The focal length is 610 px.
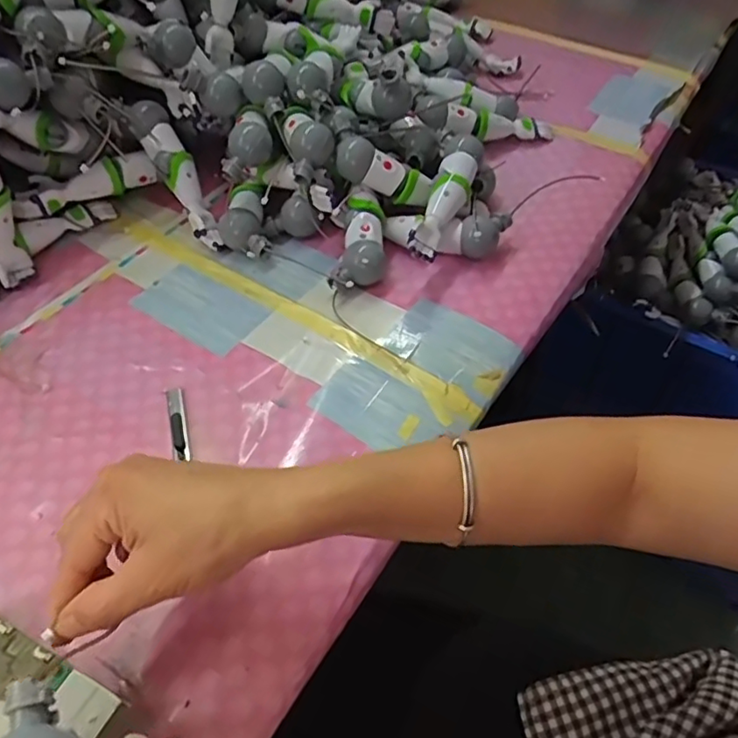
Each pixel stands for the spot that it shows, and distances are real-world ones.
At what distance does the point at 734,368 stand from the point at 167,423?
673 mm

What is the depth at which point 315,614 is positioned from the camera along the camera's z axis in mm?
353

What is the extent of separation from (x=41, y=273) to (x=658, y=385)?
68.5 cm

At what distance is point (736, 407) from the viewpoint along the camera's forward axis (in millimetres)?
744

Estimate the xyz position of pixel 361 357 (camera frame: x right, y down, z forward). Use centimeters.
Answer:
(-0.5, -0.9, 47.0)

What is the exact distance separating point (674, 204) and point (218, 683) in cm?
83.4

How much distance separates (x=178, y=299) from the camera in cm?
51.7

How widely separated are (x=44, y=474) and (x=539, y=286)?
0.404 metres

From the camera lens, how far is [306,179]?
50.7 centimetres

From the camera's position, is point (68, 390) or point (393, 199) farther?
point (393, 199)

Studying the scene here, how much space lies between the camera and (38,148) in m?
0.524

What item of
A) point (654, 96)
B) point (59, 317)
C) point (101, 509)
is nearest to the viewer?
point (101, 509)

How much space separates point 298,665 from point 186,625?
66 mm

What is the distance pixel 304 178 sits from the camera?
507mm

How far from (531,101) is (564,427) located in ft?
1.699

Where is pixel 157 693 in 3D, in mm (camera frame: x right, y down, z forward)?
(-111, 170, 323)

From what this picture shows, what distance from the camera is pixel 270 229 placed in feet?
1.814

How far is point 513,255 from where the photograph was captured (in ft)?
1.796

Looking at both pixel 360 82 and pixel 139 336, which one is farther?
pixel 360 82

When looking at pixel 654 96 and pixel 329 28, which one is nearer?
pixel 329 28

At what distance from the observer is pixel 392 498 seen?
298mm

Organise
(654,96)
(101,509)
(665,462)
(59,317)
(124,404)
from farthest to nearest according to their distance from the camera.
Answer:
1. (654,96)
2. (59,317)
3. (124,404)
4. (665,462)
5. (101,509)

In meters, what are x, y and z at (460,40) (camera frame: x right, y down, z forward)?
(0.105, -0.376, 0.700)
